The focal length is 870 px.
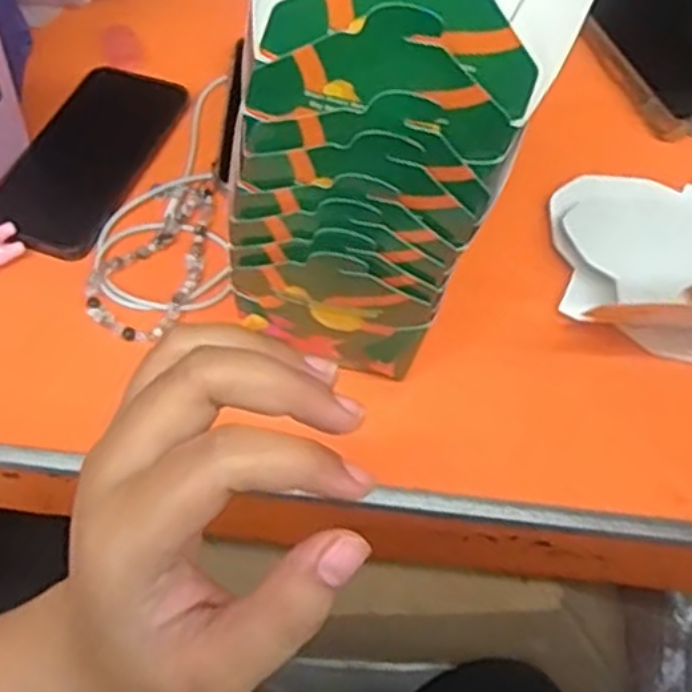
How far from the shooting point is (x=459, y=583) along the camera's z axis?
0.641 m

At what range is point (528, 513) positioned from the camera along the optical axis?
1.441 feet

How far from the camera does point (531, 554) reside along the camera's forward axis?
472mm

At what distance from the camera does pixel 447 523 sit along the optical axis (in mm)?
456

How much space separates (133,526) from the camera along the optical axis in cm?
22.0

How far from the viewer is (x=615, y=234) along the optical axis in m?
0.534

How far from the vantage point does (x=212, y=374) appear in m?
0.231

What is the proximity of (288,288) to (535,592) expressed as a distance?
0.338 m

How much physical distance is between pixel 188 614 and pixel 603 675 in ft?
2.048

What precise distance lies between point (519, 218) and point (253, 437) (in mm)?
356

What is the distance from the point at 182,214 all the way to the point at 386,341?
0.550 feet

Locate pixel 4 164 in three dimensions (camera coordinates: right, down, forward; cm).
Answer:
(-22.0, -11.7, 53.2)

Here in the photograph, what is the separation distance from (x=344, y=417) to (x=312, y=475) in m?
0.022

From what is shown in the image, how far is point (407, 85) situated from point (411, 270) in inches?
3.80

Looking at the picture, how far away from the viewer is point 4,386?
54.5 centimetres

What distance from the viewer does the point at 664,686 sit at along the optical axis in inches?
34.07

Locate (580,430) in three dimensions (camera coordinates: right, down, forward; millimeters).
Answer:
(121, 43, 475)

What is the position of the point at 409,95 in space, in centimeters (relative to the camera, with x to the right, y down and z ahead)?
(2.1, -8.7, 29.5)
